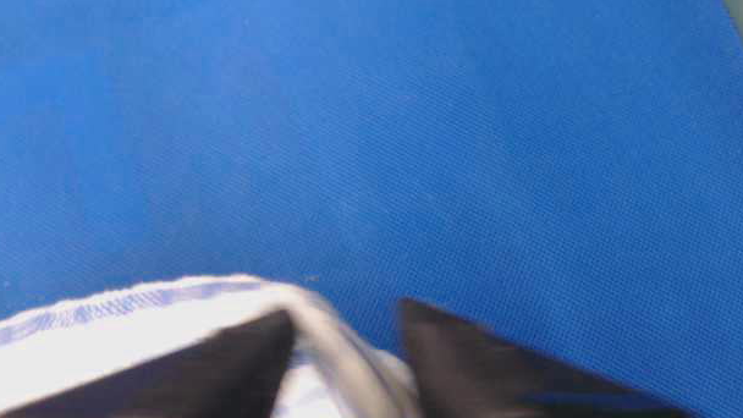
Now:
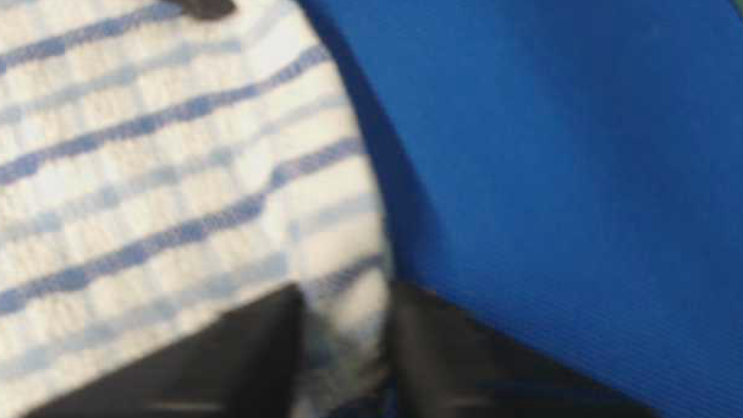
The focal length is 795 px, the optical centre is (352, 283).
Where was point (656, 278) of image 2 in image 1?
out of view
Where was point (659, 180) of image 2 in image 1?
out of view
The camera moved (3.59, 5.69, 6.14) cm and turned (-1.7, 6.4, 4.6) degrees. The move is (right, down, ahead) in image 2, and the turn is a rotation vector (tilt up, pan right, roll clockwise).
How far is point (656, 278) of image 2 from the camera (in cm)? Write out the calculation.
Same point in image 1: out of view, so can't triangulate
Depth ≈ 17.0 cm
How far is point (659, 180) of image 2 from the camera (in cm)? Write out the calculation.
Same point in image 1: out of view, so can't triangulate
Depth ≈ 17.5 cm
